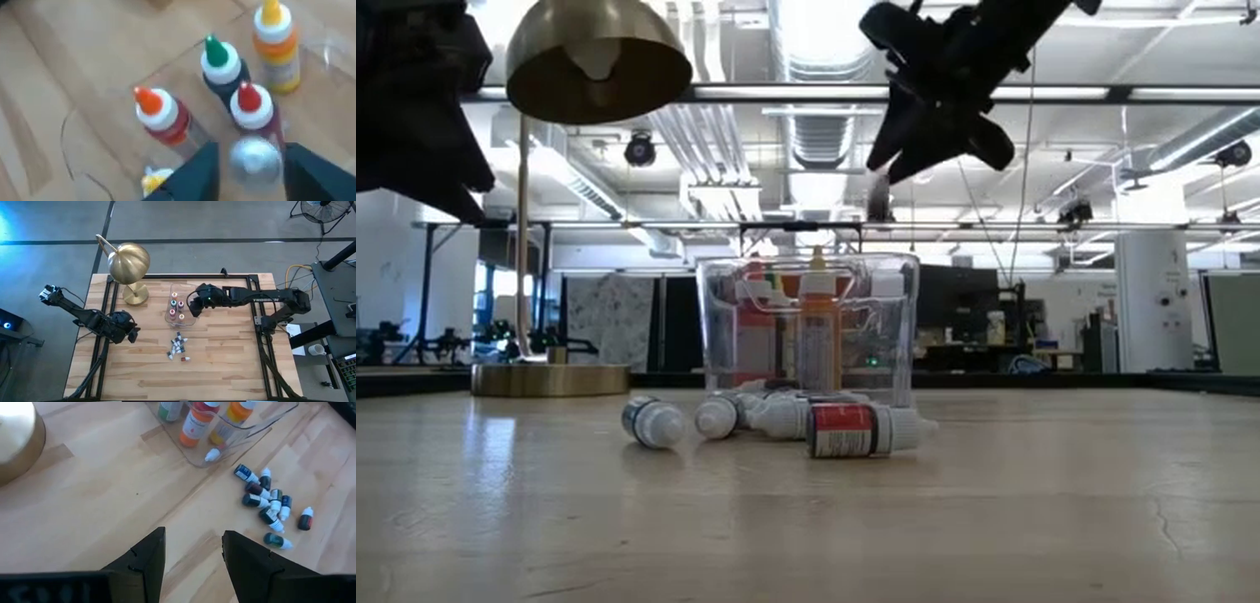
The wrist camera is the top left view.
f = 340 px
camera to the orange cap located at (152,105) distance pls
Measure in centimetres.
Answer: about 23.3 centimetres
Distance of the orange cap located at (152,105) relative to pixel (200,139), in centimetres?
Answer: about 10.8 centimetres
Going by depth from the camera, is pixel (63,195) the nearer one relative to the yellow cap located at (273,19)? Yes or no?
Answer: no
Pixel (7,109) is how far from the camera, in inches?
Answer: about 17.0 inches
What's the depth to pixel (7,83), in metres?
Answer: about 0.450 metres
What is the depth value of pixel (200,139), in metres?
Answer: about 0.328 metres
